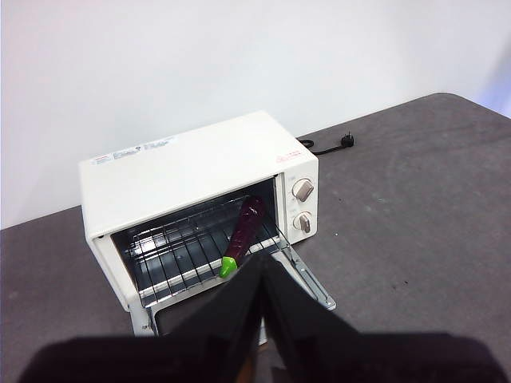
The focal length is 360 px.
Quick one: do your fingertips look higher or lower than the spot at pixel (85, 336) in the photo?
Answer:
higher
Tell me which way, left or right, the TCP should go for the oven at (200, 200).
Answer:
left
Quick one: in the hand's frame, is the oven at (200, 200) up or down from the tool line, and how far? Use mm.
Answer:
down by 123 mm
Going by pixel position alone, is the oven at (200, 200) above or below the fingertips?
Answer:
above
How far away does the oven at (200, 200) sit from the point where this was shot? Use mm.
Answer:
approx. 521 mm
